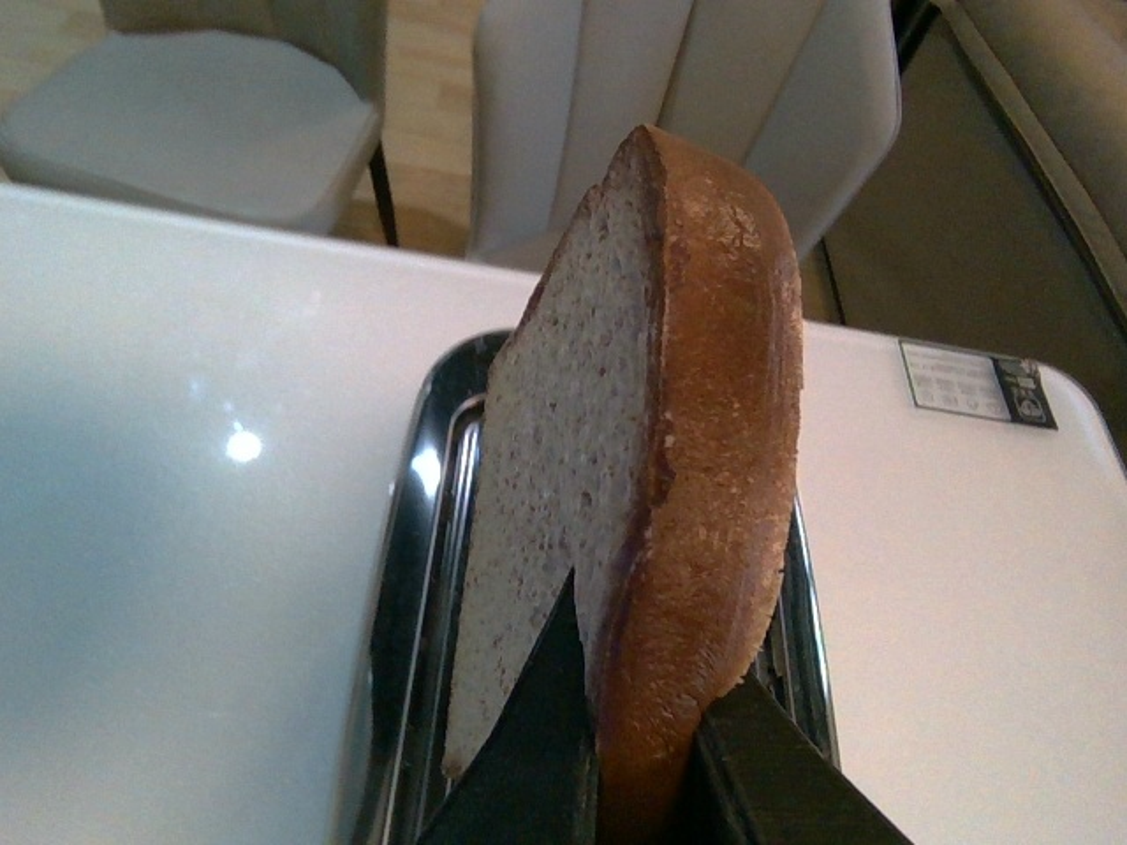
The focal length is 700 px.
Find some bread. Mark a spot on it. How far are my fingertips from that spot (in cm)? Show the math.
Where the fingertips would meet: pixel (618, 588), depth ≈ 10.0 cm
Bread: pixel (640, 440), depth ≈ 7.1 cm
Ahead = object depth - fingertip depth = 7.1 - 10.0 = -2.9 cm
Right of the fingertips ≈ 0.0 cm
Down from the fingertips ≈ -2.1 cm
Straight-line distance = √(ahead² + right² + down²) = √((-2.9)² + 0.0² + (-2.1)²) = 3.6 cm
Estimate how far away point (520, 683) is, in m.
0.07
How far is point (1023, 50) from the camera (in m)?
1.18
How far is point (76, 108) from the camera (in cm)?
97.1
